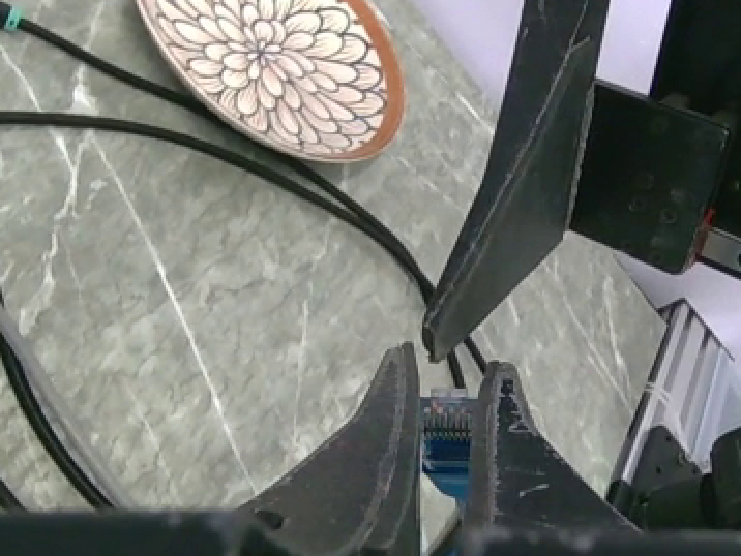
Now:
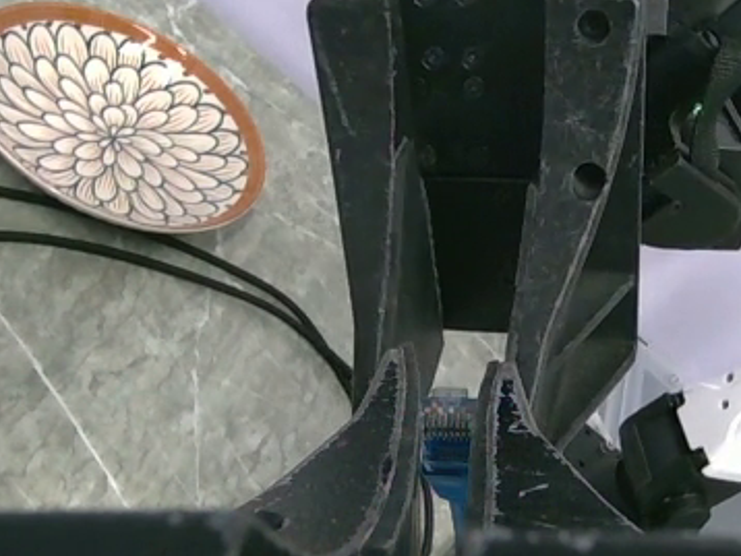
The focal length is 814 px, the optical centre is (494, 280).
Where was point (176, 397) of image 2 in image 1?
[286, 327]
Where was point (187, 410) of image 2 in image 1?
[294, 341]
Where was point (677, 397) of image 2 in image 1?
out of view
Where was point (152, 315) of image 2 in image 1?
[273, 239]
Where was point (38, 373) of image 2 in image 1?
[160, 277]
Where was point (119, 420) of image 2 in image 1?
[229, 339]
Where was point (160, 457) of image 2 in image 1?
[263, 385]
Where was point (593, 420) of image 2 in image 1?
[673, 428]
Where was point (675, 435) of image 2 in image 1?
out of view
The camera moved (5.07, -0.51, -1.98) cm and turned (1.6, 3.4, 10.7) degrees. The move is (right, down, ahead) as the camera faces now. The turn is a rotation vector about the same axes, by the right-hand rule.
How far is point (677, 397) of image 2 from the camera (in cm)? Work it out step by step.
In image 1: out of view, so can't triangulate
Estimated depth ≈ 58.3 cm
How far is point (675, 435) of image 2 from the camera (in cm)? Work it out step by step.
In image 1: out of view, so can't triangulate
Estimated depth ≈ 57.5 cm
